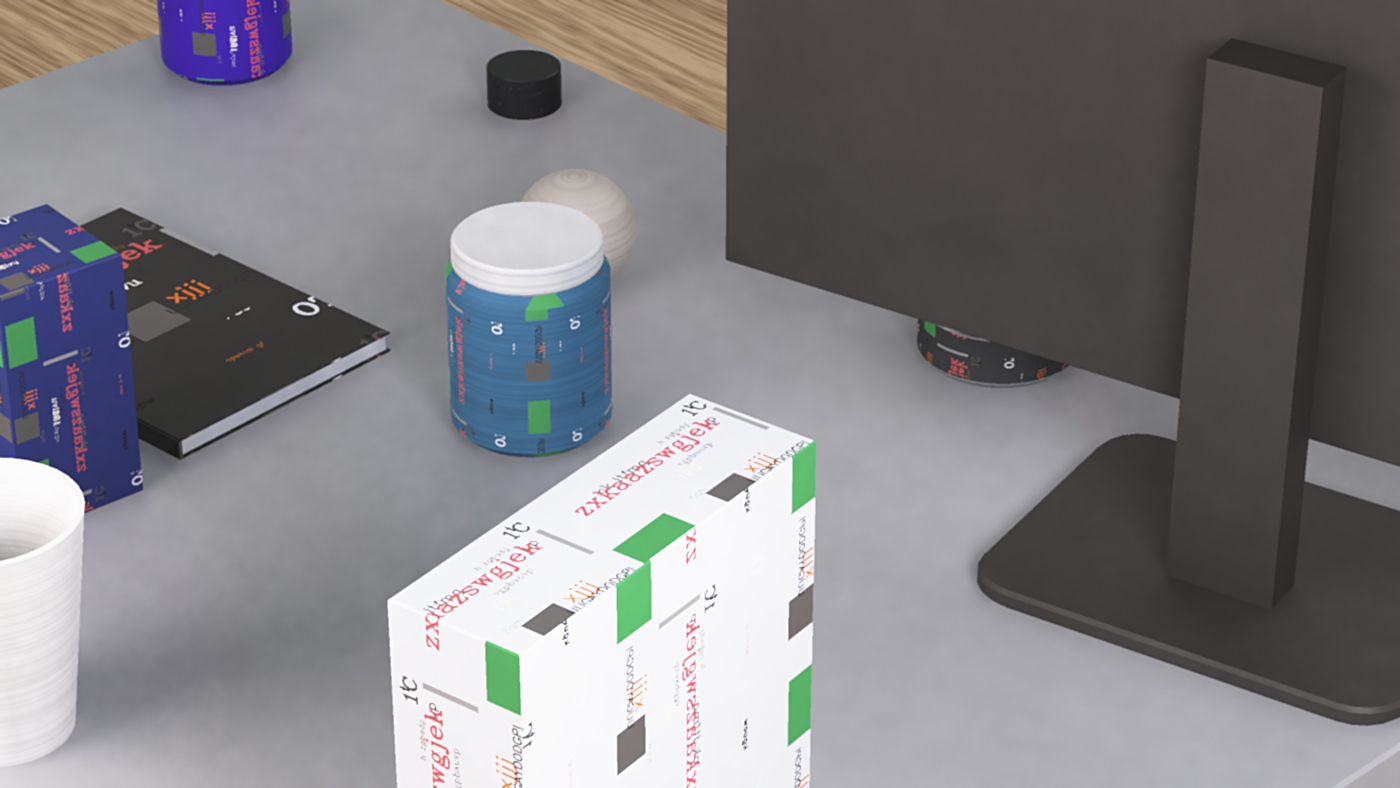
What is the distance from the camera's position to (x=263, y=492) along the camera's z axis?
1.79 meters

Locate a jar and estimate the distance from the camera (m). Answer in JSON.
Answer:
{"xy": [529, 329], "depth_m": 1.773}

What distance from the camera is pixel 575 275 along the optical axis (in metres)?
1.77

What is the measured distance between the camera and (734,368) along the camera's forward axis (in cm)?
189.6

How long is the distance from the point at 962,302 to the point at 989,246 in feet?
0.12

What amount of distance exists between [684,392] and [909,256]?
183mm

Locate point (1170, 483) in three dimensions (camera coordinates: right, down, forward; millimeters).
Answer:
(233, 44, 1778)

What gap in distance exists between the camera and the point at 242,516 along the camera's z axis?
5.805 ft

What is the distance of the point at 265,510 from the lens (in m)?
1.77

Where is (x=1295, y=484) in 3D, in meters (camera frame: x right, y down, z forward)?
(0.275, 0.042, 1.661)

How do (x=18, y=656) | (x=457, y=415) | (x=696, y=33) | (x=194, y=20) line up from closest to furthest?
(x=18, y=656) → (x=457, y=415) → (x=194, y=20) → (x=696, y=33)

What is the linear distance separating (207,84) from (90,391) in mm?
488

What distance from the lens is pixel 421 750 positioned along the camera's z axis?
51.88 inches

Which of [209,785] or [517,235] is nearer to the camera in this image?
[209,785]

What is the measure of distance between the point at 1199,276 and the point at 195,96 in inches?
30.73

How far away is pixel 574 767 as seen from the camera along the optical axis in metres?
1.31

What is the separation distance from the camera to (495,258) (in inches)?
69.77

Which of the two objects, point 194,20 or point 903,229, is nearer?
point 903,229
